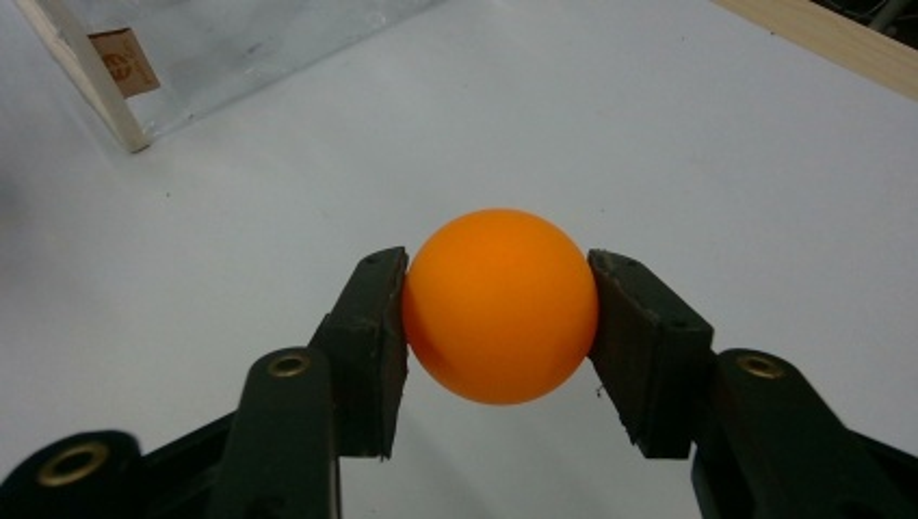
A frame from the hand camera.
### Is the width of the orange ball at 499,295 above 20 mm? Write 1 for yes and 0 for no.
1

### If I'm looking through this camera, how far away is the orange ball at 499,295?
It's about 0.076 m away.

